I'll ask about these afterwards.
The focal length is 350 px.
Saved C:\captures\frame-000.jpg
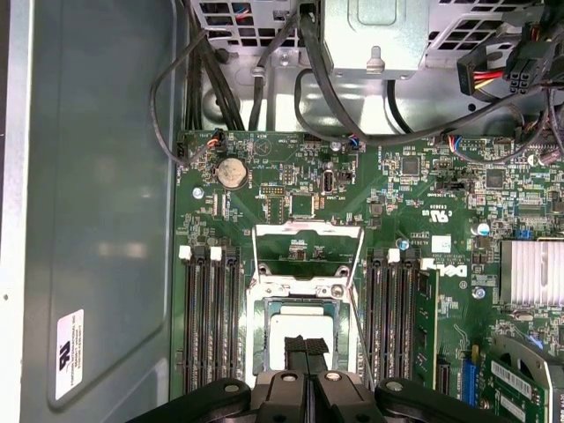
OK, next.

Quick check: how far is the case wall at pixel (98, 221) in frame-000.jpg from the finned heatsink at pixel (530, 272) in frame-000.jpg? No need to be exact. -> Approximately 258 millimetres.
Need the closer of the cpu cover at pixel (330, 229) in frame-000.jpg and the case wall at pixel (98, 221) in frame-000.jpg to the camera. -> The case wall.
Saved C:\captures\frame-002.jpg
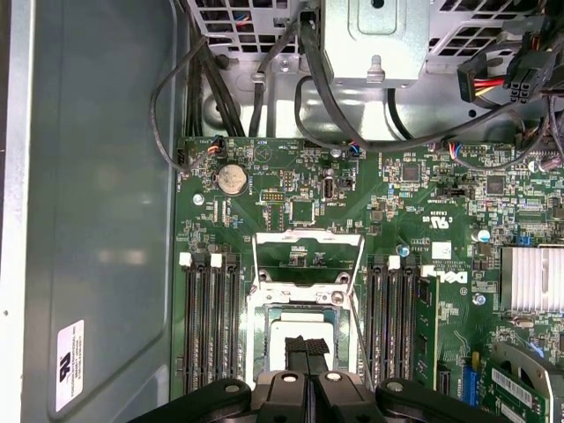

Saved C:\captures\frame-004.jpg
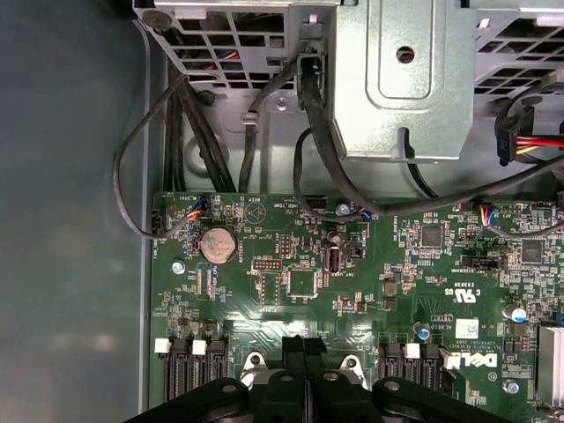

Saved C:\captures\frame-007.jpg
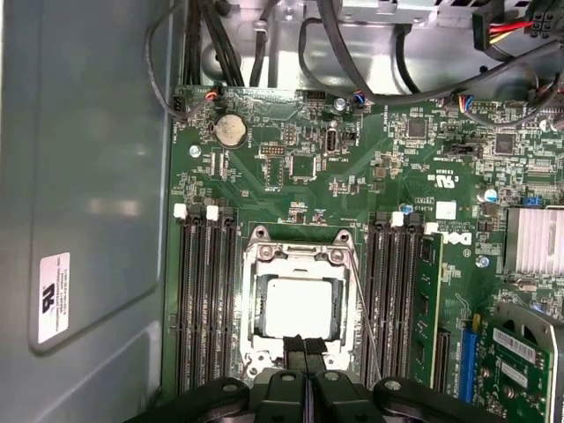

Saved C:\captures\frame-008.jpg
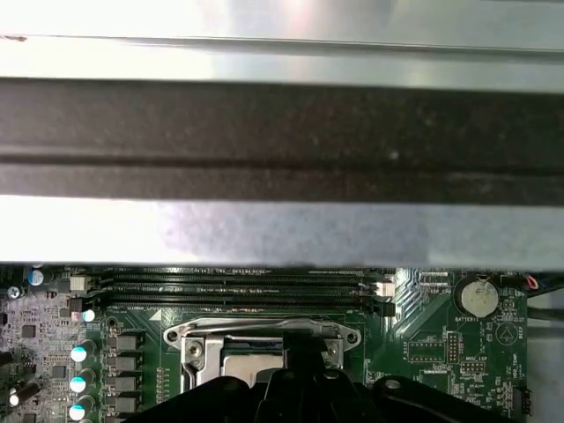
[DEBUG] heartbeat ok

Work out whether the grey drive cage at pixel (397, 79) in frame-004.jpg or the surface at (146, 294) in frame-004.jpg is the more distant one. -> The surface at (146, 294) in frame-004.jpg.
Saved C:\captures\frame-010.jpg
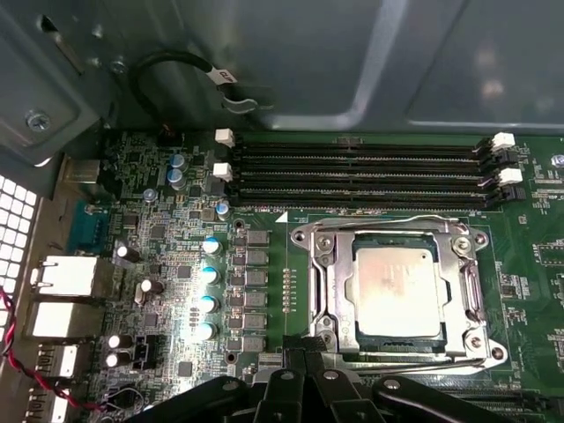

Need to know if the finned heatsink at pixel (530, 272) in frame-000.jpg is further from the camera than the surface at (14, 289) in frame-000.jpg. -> Yes.
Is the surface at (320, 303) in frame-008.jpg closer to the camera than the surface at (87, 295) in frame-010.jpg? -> No.
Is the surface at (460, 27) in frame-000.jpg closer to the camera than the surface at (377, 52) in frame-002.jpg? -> No.
